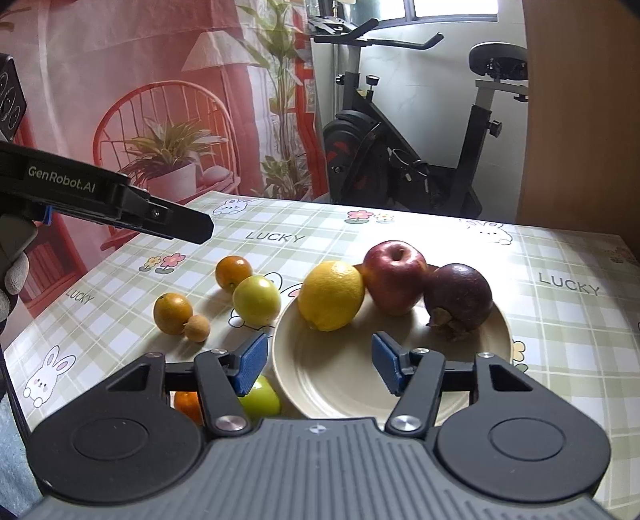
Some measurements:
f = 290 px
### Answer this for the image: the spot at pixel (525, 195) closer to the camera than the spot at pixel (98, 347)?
nope

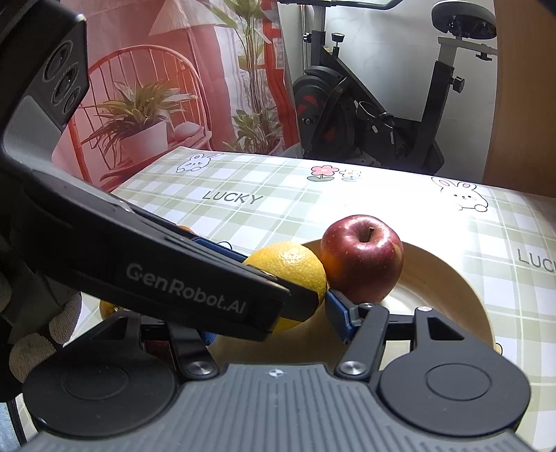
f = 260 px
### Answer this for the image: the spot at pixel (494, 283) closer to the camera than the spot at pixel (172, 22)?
yep

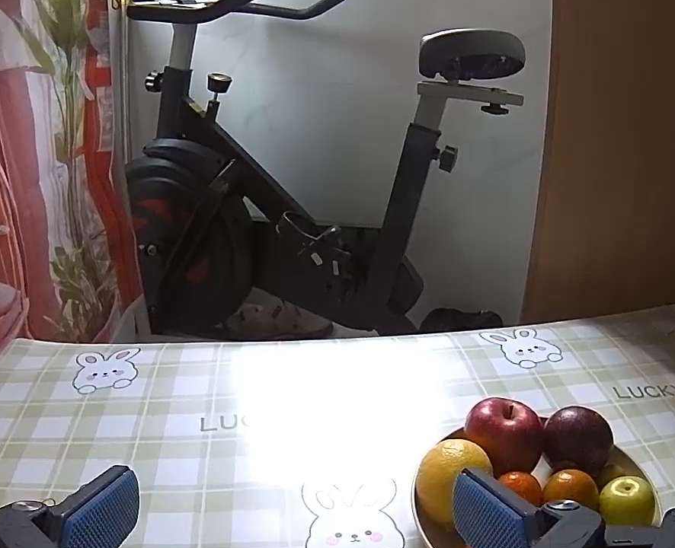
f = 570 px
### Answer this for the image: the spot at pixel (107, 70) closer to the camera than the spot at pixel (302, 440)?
nope

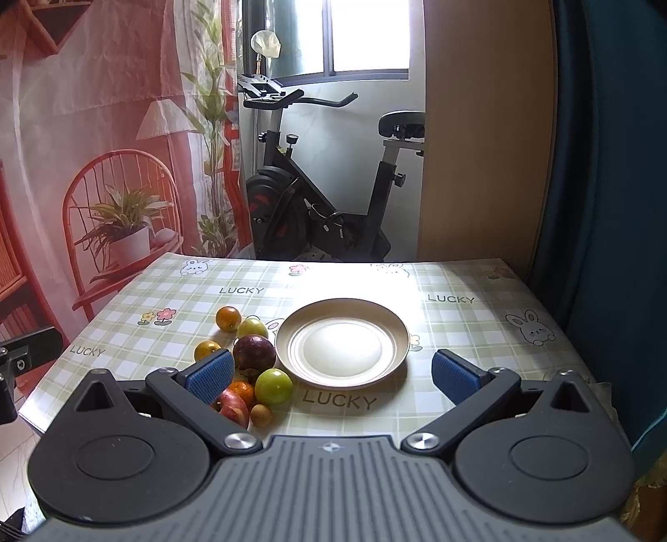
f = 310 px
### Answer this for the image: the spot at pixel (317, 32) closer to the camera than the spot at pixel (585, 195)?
nope

